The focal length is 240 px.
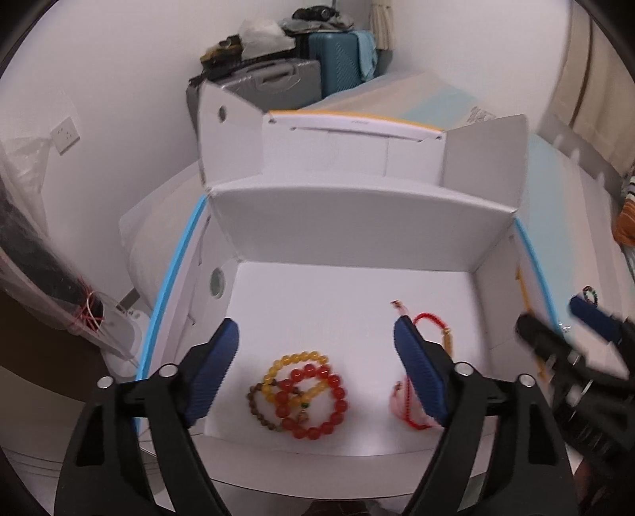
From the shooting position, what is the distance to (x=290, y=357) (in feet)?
0.770

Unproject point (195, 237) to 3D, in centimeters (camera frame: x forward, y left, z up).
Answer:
(19.6, 10.6, 2.0)

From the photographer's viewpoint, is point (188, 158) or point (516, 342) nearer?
point (516, 342)

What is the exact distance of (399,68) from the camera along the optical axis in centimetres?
91.4

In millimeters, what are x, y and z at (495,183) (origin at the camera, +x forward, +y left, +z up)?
(241, -231, 99)

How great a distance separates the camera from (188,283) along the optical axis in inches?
7.37

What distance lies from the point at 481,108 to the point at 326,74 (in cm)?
66.9

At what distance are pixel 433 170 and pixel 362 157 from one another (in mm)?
139

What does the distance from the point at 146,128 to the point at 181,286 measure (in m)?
0.771

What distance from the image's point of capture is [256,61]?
60.1 cm

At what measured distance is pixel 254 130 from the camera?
0.350 metres

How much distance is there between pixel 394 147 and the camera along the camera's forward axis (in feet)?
1.287

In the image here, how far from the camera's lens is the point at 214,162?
8.89 inches

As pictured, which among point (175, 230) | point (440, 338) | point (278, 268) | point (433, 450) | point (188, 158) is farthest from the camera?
point (188, 158)

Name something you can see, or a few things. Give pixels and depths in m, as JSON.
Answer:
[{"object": "red beads", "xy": [314, 401], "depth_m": 0.214}, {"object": "box", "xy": [357, 222], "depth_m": 0.242}]

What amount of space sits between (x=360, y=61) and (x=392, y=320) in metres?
1.073

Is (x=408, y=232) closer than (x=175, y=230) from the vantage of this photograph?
Yes

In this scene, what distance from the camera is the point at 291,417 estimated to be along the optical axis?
200mm
